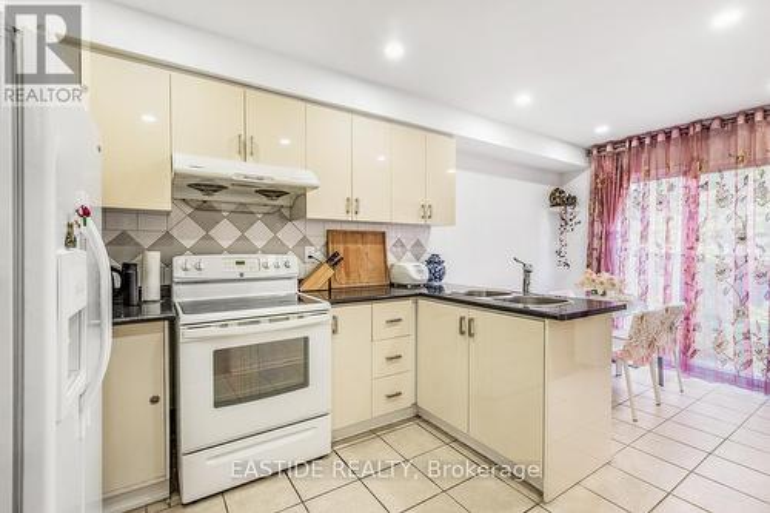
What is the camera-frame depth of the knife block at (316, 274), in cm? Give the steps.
Opposite edges: (301, 291), (329, 265)
True size across the view: about 27.6 cm
Size in the image = sqrt((329 - 301)^2 + (291 - 265)^2) = 38 px
Focal length: about 360 px
Distance from the camera = focal length * true size / size in the image = 360 * 27.6 / 38 = 261.5 cm
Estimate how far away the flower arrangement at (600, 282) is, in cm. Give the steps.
Opposite edges: (579, 279), (623, 287)
True size across the view: about 36.8 cm
Size in the image = sqrt((623 - 579)^2 + (287 - 279)^2) = 45 px
Distance from the camera = focal length * true size / size in the image = 360 * 36.8 / 45 = 294.4 cm
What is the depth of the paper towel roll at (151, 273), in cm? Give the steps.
Opposite edges: (150, 250), (150, 301)
True size across the view: about 28.0 cm
Size in the image = 301 - 250 = 51 px
Distance from the camera = focal length * true size / size in the image = 360 * 28.0 / 51 = 197.6 cm
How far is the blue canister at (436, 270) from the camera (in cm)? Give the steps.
Opposite edges: (433, 252), (438, 284)
True size across the view: about 28.5 cm
Size in the image = sqrt((438 - 433)^2 + (284 - 252)^2) = 32 px
Distance from the camera = focal length * true size / size in the image = 360 * 28.5 / 32 = 320.6 cm
